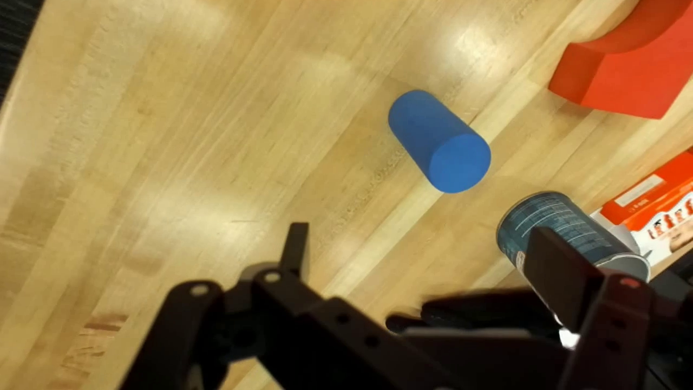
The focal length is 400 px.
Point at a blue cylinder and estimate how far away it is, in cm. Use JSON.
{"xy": [440, 143], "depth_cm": 21.6}
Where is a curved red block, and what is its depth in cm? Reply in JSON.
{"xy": [633, 76], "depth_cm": 25.6}
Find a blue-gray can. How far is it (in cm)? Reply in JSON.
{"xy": [568, 222], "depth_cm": 30.9}
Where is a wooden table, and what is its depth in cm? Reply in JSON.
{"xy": [189, 108], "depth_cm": 25.5}
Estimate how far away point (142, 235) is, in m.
0.299
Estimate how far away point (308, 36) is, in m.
0.245
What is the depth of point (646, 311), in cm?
9.6
